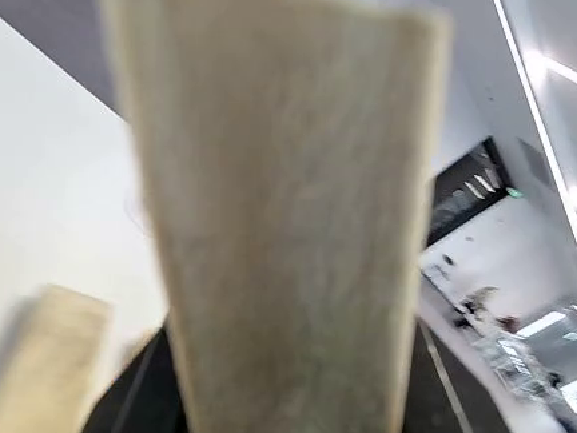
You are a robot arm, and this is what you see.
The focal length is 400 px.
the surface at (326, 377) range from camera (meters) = 0.052
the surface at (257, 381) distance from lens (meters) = 0.052
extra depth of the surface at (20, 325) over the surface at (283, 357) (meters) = 0.169
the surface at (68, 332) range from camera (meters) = 0.232
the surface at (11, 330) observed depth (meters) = 0.214
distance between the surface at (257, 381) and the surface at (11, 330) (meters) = 0.227
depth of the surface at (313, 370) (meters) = 0.052
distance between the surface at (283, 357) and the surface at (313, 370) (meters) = 0.004
